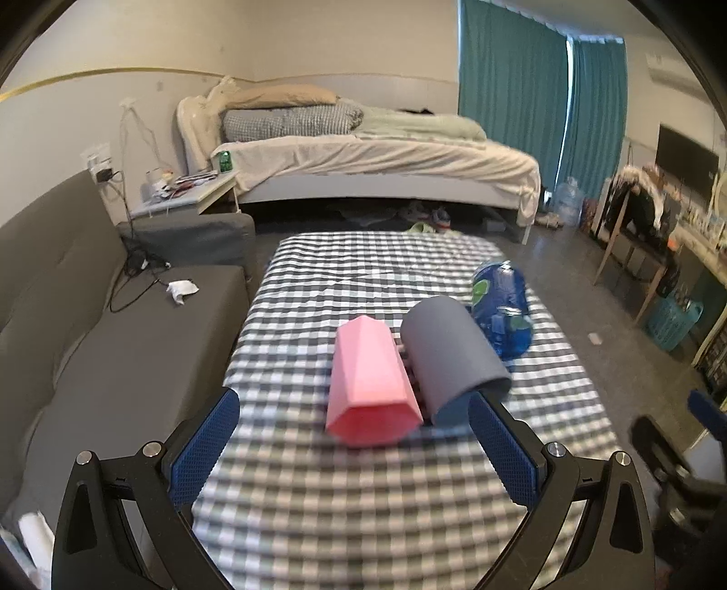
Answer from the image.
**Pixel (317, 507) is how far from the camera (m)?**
around 0.161 meters

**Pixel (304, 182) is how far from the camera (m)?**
around 1.384 meters

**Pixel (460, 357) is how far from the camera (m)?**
around 0.193 meters

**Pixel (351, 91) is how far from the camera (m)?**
around 2.169 meters

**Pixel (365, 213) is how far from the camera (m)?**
around 1.755 meters

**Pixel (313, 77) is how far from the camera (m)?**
around 2.048 meters

